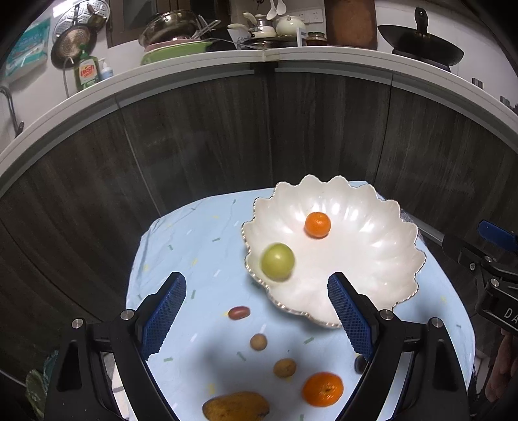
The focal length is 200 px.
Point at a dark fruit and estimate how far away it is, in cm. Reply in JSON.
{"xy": [359, 363], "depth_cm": 17.4}
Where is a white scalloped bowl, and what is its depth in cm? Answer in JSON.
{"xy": [372, 259], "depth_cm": 29.1}
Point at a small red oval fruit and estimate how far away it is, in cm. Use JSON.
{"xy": [239, 312], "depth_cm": 24.9}
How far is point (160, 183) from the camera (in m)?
0.457
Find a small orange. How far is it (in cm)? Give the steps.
Position in the image: (318, 224)
Endpoints: (315, 238), (320, 212)
Size in pixels = sqrt((320 - 315)^2 + (238 - 212)^2) = 26 px
Actual size: about 4.5 cm
Distance = focal length * actual size / size in pixels = 200 * 4.5 / 26 = 34.6 cm
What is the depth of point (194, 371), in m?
0.195
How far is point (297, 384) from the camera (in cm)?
17.8
